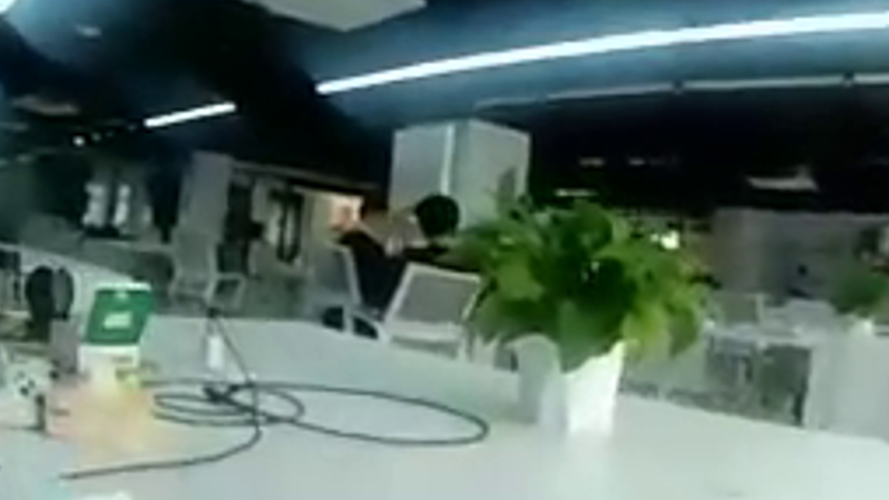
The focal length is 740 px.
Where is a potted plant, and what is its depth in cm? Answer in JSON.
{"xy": [582, 291], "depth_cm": 91.9}
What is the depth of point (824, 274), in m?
4.798
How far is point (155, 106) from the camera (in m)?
5.216
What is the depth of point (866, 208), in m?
4.747
